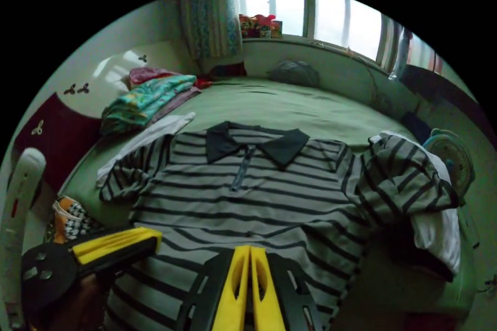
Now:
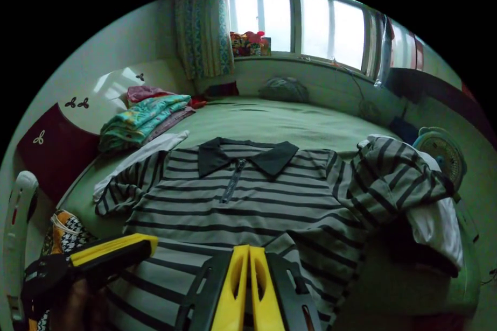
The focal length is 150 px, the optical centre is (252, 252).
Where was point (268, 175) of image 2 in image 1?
[278, 164]
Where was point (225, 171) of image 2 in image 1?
[235, 157]
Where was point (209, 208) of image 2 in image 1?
[218, 195]
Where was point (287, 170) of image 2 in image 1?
[297, 159]
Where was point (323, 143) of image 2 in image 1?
[333, 133]
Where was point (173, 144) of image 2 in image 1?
[179, 127]
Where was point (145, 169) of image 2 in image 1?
[151, 153]
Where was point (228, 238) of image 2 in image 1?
[237, 226]
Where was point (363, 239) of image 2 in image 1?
[367, 236]
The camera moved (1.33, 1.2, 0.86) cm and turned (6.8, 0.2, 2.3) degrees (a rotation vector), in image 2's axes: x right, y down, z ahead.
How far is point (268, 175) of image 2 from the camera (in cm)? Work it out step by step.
In image 1: (278, 164)
Lens distortion: too large to triangulate
Depth: about 31.0 cm
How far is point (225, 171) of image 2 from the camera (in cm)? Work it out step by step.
In image 1: (235, 157)
Lens distortion: too large to triangulate
Depth: about 32.2 cm
